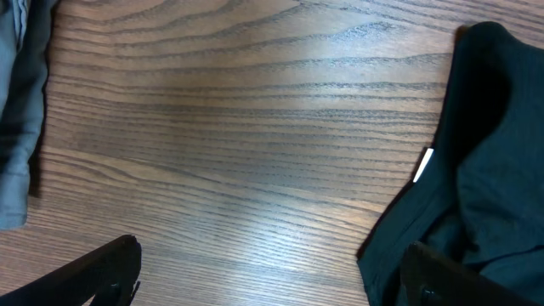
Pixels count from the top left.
Input: need to line up on the grey garment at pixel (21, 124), how much each way
(A) left: 16.2 centimeters and up: 1.1 centimeters
(B) right: 16.2 centimeters and up: 1.1 centimeters
Output: A
Input: What is the projected distance from the fingertips to the small white label along the approach direction?
(A) 22.1 centimeters
(B) 10.1 centimeters
Output: B
Input: What about the black fabric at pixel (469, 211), within 8.9 centimeters of the jaw tips?
(A) Yes
(B) No
Output: B
Input: The small white label, left of the hand or right of it?
(A) right
(B) left
Output: A
Input: How much more forward travel do the fingers need to be level with the grey garment?
(A) 9.6 centimeters
(B) 29.7 centimeters
(C) 14.0 centimeters
(D) 20.4 centimeters
Output: A
